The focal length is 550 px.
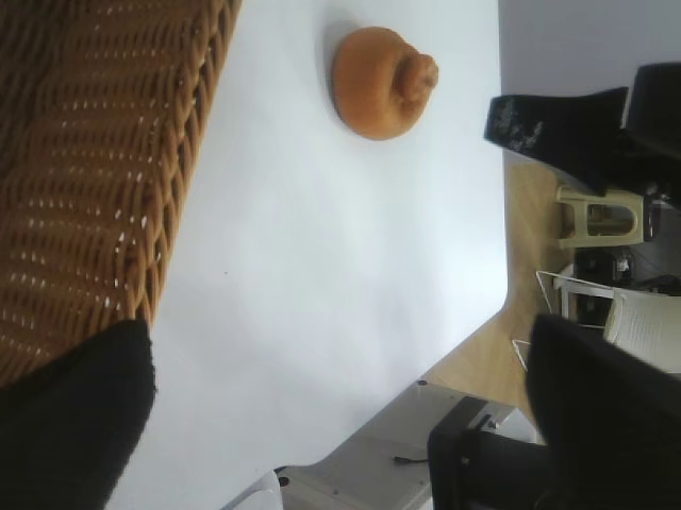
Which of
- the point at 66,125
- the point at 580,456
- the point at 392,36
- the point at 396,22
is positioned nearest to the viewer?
the point at 580,456

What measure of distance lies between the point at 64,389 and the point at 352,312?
0.398 meters

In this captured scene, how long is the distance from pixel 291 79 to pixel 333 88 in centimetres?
4.8

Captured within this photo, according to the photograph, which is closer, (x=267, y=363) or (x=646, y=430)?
(x=646, y=430)

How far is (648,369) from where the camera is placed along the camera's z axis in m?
0.094

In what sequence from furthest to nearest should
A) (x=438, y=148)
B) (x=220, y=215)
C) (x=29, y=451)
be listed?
1. (x=438, y=148)
2. (x=220, y=215)
3. (x=29, y=451)

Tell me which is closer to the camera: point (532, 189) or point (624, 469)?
point (624, 469)

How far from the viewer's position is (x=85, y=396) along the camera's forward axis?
0.095m

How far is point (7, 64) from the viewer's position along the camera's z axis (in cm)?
22.7

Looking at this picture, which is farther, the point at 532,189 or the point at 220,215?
the point at 532,189

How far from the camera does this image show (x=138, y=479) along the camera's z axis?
0.320 metres

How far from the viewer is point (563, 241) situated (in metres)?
3.468

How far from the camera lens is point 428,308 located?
590 millimetres

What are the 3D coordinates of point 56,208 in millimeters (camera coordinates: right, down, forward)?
(-115, -13, 219)

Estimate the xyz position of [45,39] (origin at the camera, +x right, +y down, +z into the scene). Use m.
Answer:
(-0.129, -0.086, 0.238)

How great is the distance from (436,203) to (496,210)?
0.159m

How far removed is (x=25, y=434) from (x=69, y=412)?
0.013m

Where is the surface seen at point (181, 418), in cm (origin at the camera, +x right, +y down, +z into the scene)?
(-10.3, 11.1, 34.4)

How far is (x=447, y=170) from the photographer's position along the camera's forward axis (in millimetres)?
599

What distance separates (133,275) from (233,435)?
0.223m

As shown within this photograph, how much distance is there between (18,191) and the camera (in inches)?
9.01

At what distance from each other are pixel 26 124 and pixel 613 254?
3.539 meters

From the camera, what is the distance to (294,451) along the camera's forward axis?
43.2cm
